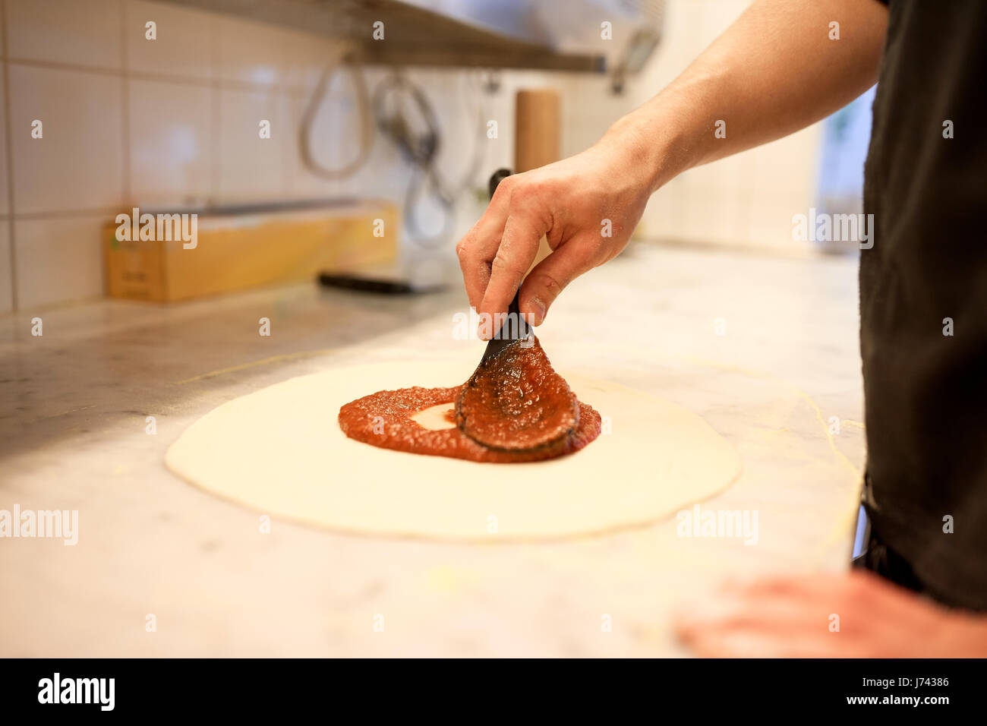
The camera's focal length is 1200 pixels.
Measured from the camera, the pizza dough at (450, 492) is 74.4 cm away.
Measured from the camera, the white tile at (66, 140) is 112.6 cm away.
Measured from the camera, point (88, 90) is 114.1 cm away.
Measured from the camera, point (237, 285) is 130.0 cm away.
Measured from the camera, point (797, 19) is 88.5 cm away.
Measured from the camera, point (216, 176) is 134.0 cm away.
